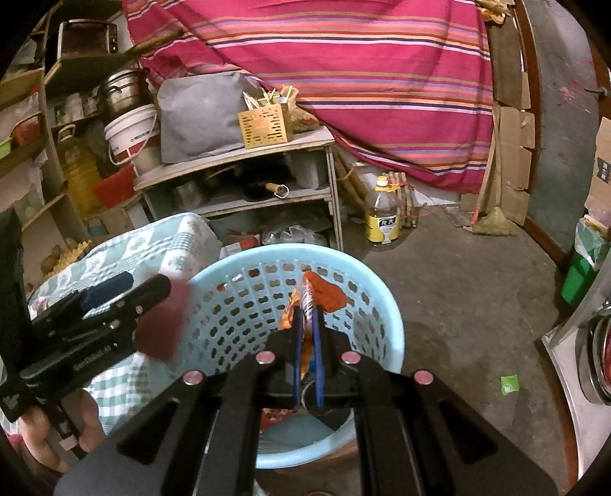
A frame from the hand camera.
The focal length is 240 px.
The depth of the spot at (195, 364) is 242 millimetres.
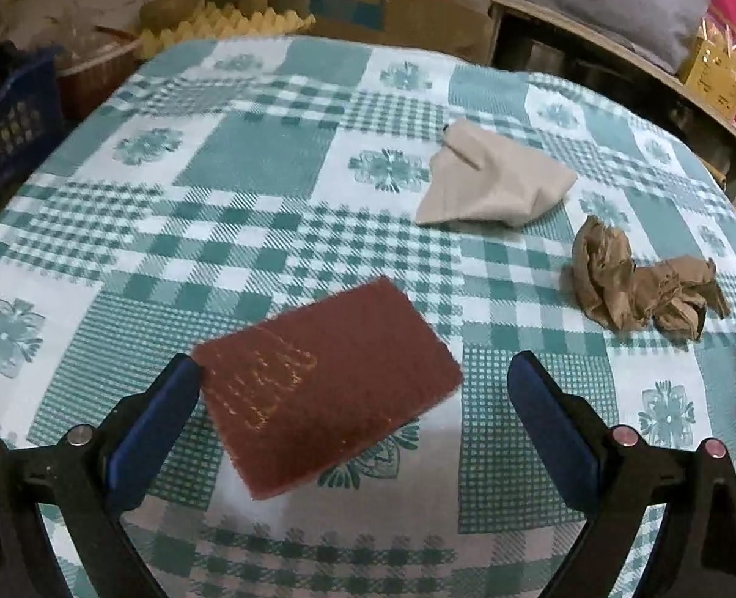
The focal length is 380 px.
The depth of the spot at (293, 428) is 113 millimetres.
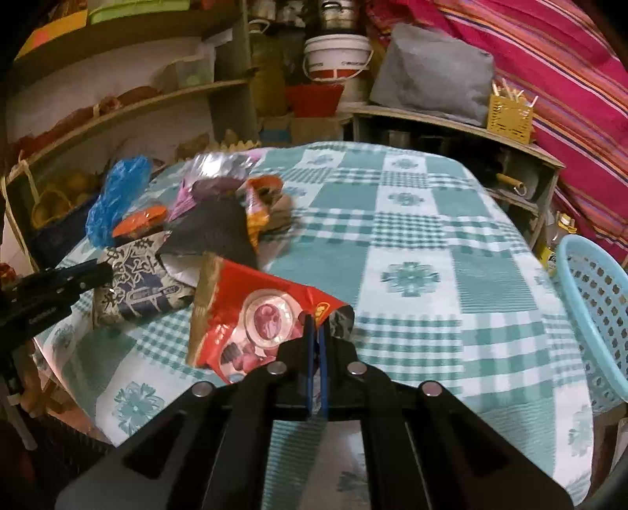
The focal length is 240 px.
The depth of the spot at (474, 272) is 184 millimetres.
